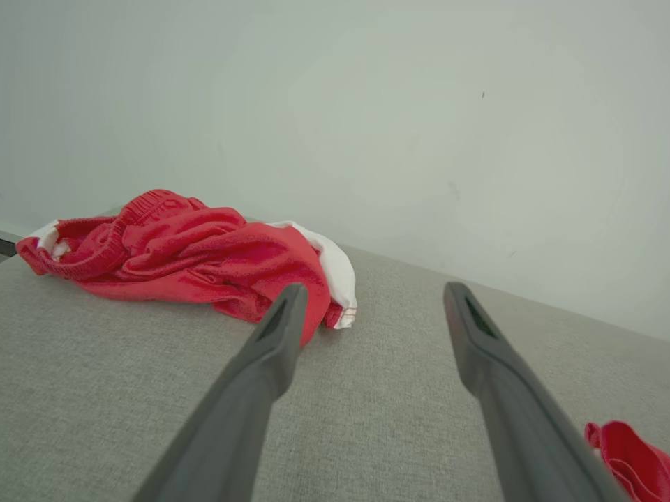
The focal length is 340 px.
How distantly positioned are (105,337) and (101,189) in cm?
56.5

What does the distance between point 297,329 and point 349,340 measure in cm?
18.5

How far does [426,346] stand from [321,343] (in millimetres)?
92

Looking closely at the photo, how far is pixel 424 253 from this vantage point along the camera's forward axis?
0.65m

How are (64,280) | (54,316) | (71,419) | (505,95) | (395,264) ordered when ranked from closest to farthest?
(71,419), (54,316), (64,280), (395,264), (505,95)

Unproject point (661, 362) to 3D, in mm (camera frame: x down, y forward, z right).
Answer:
(141, 379, 415)

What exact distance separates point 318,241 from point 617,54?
0.58 meters

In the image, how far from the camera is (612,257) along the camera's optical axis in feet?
2.00

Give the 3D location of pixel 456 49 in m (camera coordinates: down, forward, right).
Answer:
(-0.313, 0.518, 0.186)

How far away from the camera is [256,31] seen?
21.44 inches

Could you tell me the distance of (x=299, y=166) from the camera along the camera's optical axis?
616 millimetres

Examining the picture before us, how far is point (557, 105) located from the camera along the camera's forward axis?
0.53 metres

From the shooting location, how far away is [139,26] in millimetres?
562

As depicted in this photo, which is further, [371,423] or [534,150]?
[534,150]

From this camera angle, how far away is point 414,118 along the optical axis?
56.2 centimetres

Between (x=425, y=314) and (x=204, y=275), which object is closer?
(x=204, y=275)

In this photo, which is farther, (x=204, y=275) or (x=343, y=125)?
(x=343, y=125)

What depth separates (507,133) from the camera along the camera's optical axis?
55.3 centimetres

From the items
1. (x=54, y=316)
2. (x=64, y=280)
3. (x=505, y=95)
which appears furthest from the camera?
(x=505, y=95)

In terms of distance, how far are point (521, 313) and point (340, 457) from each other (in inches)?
12.17

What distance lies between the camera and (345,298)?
0.25 metres

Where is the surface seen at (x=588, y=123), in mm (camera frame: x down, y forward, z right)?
(-214, 532, 422)

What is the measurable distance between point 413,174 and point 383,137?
0.08 m
